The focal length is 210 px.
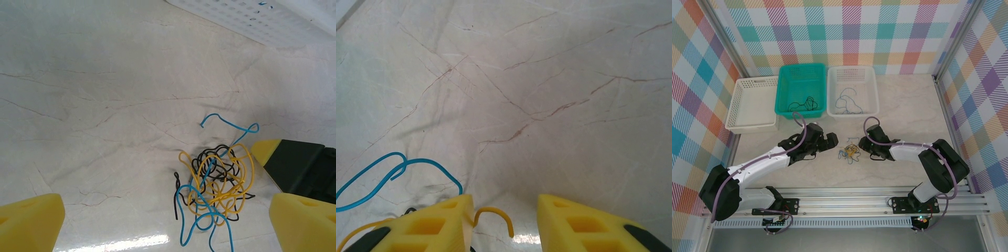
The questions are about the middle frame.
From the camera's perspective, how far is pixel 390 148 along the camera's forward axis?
148mm

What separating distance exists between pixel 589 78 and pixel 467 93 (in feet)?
0.199

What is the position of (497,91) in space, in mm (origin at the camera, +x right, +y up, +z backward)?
(-2, 17, -101)

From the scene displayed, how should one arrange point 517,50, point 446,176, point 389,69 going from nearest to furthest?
point 517,50, point 446,176, point 389,69

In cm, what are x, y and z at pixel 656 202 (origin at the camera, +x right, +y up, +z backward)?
(5.4, -2.7, -7.2)

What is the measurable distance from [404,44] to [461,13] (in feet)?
0.159

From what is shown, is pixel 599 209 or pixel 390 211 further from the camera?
pixel 390 211

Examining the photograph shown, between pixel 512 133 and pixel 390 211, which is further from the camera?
pixel 390 211

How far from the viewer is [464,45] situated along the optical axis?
0.358ft

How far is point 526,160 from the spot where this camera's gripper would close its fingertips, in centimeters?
2.2

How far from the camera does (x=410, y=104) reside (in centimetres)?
13.4

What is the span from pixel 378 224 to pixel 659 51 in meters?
0.206

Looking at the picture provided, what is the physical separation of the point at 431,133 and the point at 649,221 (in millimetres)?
113

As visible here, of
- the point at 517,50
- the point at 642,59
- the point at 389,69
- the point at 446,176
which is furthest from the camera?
the point at 389,69

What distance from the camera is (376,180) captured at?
0.160m

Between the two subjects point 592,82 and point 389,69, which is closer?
point 592,82

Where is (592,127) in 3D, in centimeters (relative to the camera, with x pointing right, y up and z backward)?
(3.6, 0.0, -8.1)

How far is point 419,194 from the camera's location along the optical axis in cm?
13.5

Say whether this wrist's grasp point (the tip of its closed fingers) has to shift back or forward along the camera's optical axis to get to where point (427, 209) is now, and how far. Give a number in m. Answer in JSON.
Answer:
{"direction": "back", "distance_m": 0.017}

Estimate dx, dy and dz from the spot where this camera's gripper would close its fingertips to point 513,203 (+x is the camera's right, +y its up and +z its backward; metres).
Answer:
(0.004, -0.002, -0.008)

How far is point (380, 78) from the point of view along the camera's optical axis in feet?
0.490

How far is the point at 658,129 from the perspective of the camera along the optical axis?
0.230 ft

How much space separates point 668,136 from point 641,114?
11 mm

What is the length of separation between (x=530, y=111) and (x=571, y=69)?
0.025 m

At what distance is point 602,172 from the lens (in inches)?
3.14

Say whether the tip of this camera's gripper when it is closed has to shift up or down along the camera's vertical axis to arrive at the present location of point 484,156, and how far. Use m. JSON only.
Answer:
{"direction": "up", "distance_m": 0.020}

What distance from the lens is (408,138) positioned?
13.7cm
